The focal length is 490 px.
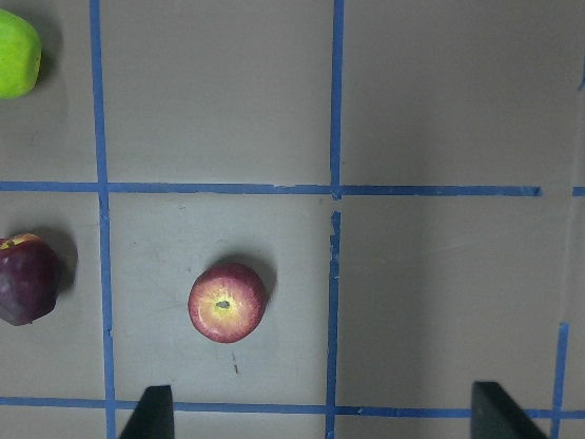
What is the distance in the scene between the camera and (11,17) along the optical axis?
1.435ft

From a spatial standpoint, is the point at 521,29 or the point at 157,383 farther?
the point at 157,383

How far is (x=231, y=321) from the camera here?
454 mm

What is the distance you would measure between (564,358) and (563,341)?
19mm

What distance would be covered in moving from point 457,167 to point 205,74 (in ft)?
0.885

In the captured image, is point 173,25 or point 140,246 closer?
point 173,25

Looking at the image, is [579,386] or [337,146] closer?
[337,146]

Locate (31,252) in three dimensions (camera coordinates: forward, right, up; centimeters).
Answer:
(46.2, -25.0, -3.2)

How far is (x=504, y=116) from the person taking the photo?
0.488 m

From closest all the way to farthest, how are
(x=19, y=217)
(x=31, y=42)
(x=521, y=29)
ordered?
1. (x=31, y=42)
2. (x=521, y=29)
3. (x=19, y=217)

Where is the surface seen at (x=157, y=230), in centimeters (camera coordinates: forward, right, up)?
(50.8, -14.1, -1.2)

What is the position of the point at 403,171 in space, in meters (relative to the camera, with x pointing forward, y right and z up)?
(0.496, 0.112, 0.048)

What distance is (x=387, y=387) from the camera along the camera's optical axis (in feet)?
1.733

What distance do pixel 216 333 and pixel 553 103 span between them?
0.396 meters

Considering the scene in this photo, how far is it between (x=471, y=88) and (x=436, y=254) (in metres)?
0.169

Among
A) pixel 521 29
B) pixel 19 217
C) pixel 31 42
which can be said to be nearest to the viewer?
pixel 31 42

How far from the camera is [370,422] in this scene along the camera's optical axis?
1.751ft

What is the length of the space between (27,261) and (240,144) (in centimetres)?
23.2

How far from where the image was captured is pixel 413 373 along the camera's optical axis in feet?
1.725

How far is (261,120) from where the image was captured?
491mm

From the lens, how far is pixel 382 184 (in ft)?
1.635

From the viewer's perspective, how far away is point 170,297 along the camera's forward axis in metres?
0.518

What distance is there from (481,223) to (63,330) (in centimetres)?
45.6
